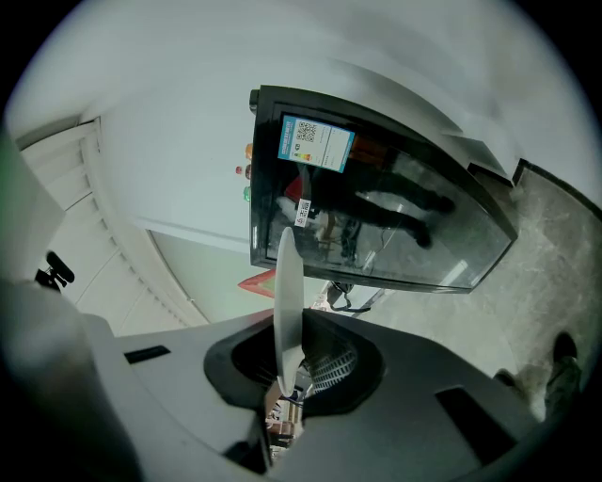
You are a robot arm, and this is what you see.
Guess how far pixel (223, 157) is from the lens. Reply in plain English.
Approximately 571mm.
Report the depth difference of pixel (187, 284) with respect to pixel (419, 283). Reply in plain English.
Estimated 1312mm.
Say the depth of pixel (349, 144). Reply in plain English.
Pixel (349, 144) sits about 195mm away.
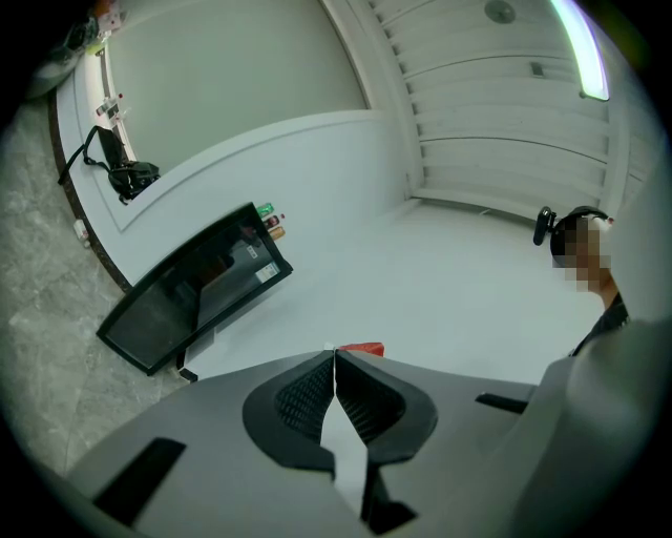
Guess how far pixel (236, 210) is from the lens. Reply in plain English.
Approximately 563mm.
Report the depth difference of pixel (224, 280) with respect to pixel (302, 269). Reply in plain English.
Estimated -675mm.
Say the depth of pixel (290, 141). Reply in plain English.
Pixel (290, 141) sits about 896mm away.
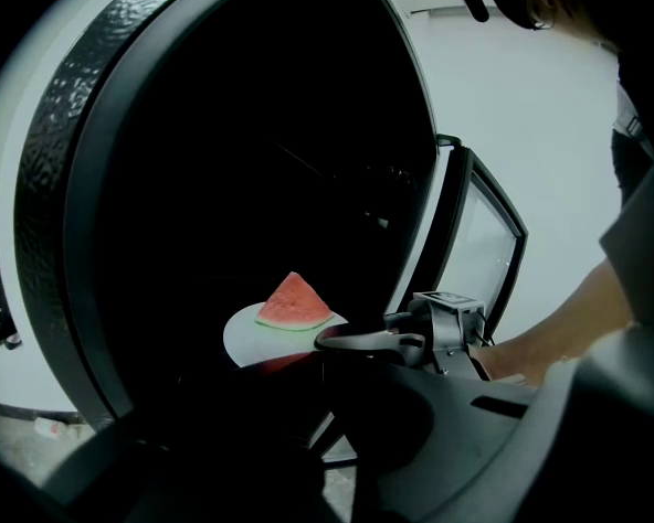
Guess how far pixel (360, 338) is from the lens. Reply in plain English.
Approximately 144mm.
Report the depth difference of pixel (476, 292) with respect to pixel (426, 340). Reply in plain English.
Estimated 270mm.
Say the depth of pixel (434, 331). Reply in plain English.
Pixel (434, 331) sits about 125mm away.
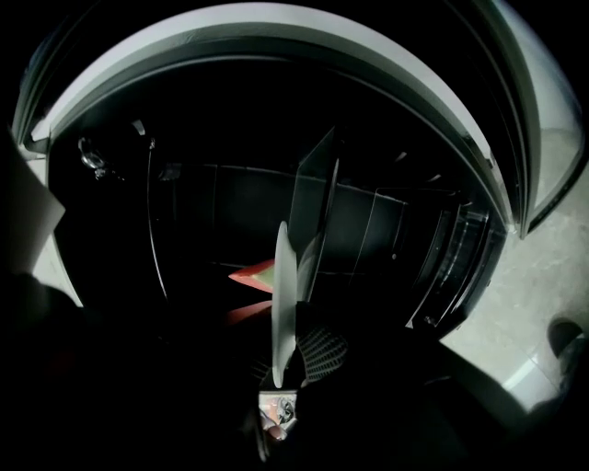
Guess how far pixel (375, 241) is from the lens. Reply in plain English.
Approximately 418mm.
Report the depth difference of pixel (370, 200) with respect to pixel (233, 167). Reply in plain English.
Estimated 49mm.
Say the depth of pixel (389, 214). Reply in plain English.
Pixel (389, 214) sits about 393mm away.
